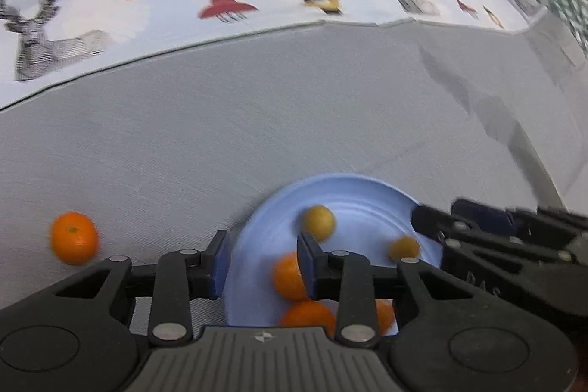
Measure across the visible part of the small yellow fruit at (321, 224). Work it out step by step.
Physical size ≈ 2.7 cm
Edge pixels: (305, 212), (333, 232)
Apparent size = √((333 - 305)² + (232 - 212)²) = 34 px
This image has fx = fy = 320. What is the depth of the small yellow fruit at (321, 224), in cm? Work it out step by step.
Depth = focal length × physical size / apparent size = 320 × 2.7 / 34 = 25.4 cm
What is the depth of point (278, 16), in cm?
39.5
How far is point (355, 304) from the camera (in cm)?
7.1
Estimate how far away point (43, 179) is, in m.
0.228
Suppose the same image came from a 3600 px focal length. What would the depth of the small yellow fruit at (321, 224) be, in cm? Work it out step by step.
Depth = focal length × physical size / apparent size = 3600 × 2.7 / 34 = 285.9 cm
